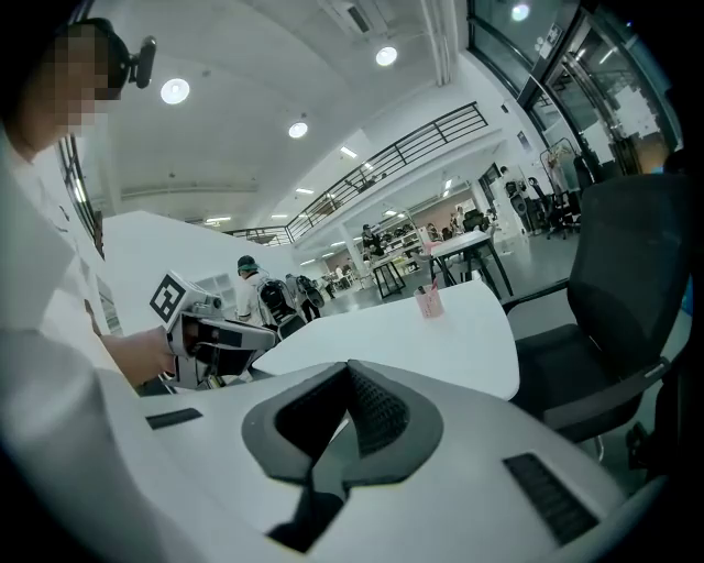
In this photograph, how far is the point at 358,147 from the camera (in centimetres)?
451.2

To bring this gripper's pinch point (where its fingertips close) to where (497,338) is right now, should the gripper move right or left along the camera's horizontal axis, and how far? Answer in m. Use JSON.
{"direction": "right", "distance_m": 0.358}

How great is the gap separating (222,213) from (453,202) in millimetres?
8386

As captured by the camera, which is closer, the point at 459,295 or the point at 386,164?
the point at 459,295

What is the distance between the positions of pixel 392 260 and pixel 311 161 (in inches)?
170.40

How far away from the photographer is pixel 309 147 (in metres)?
4.353

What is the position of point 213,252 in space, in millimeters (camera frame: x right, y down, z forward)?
(-2691, -514, 2756)

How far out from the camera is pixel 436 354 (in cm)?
37.5

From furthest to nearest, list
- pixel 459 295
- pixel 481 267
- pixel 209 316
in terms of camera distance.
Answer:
pixel 481 267 → pixel 459 295 → pixel 209 316

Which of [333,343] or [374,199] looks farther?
[374,199]

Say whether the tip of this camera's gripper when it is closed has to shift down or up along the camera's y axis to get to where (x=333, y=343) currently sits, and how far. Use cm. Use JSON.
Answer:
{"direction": "down", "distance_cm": 24.5}

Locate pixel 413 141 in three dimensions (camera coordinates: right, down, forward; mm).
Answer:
(1770, -3804, 3675)

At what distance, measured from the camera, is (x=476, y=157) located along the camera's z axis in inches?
128.26

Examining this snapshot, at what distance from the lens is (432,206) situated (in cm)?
514.4

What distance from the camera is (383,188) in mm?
4456

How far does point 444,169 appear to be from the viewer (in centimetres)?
372.7

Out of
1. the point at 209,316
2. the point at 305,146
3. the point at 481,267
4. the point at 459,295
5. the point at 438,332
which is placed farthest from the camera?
the point at 305,146

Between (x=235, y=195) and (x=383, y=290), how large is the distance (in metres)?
5.977

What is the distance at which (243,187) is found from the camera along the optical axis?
4940mm

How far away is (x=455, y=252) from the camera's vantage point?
1599 mm

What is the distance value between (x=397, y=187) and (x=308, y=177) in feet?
10.730

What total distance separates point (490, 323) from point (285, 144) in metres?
5.920

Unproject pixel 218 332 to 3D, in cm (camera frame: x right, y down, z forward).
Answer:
(-16.1, 6.7, 16.9)

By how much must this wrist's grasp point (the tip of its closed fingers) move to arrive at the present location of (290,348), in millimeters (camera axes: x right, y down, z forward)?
(-331, 353, 788)

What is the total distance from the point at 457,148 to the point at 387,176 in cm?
200.0

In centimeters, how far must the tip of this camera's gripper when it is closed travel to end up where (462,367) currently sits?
34.3

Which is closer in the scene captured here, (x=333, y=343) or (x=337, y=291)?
(x=333, y=343)
